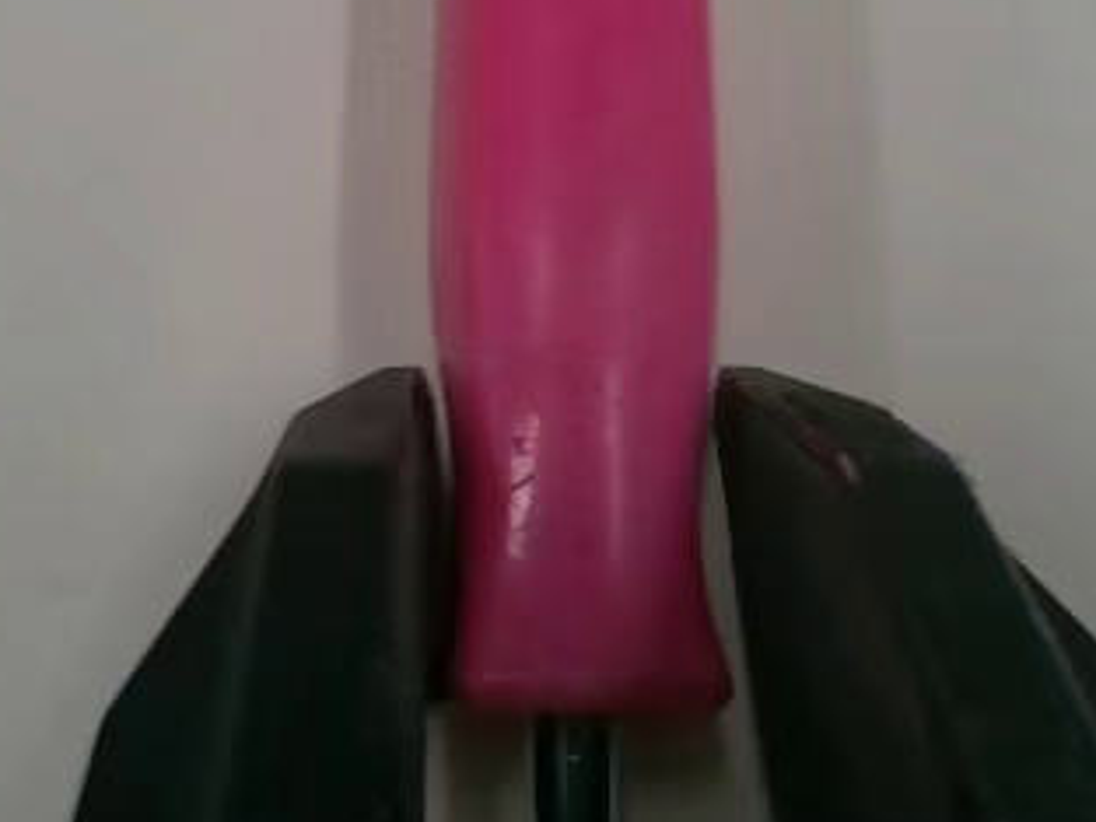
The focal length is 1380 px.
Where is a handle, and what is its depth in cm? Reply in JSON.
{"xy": [576, 211], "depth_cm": 9.4}
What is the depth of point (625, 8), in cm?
9.8
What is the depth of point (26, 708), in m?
0.092
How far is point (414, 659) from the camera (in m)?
0.068
